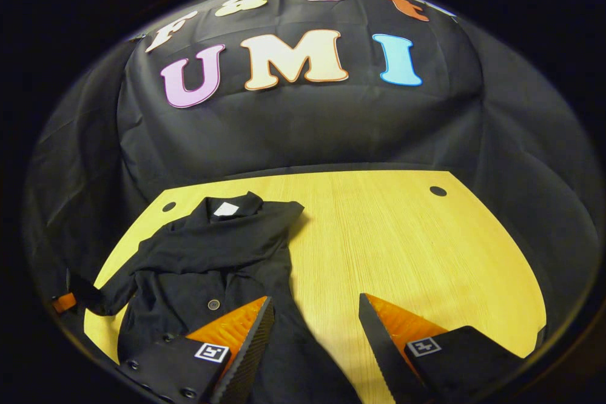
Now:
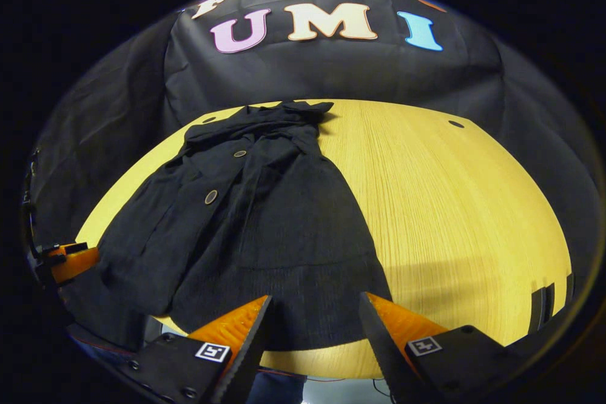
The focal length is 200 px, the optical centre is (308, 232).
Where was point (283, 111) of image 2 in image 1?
[248, 230]
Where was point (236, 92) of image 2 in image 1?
[194, 161]
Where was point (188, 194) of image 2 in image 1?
hidden
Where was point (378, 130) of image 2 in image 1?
[359, 244]
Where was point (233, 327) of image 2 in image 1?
on the gripper
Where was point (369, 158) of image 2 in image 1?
[353, 309]
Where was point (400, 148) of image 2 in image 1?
[384, 282]
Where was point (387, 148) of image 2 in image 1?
[371, 285]
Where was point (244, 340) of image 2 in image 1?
on the gripper
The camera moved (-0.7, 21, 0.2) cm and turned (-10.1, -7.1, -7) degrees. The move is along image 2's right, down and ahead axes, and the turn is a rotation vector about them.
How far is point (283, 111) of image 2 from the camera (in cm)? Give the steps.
Same point in image 1: (248, 230)
Lens distortion: too large to triangulate
Estimated depth ~ 34.4 cm
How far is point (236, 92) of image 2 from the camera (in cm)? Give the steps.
Same point in image 1: (194, 161)
Lens distortion: too large to triangulate
Estimated depth ~ 64.3 cm
